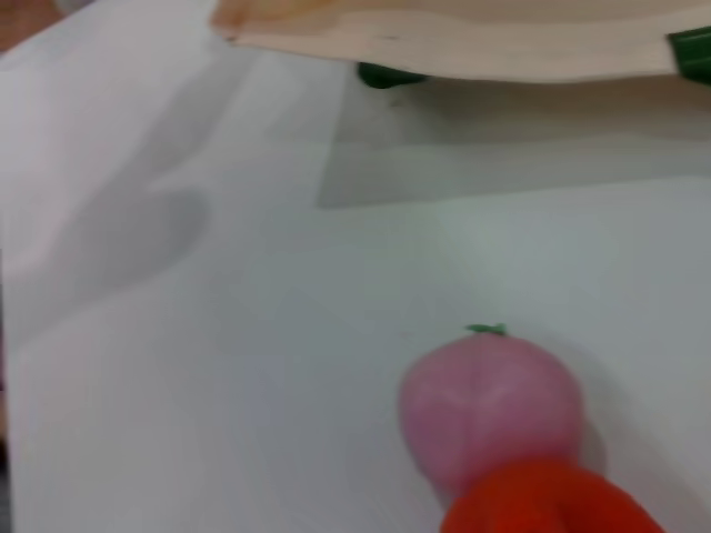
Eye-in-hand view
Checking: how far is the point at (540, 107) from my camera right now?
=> Roughly 379mm.
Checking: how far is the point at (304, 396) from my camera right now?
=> Roughly 308mm.
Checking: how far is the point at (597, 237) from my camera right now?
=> Roughly 313mm.
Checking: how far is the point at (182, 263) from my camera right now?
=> Roughly 393mm.
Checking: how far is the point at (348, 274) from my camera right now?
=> Roughly 346mm.
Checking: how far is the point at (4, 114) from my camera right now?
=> Roughly 609mm.
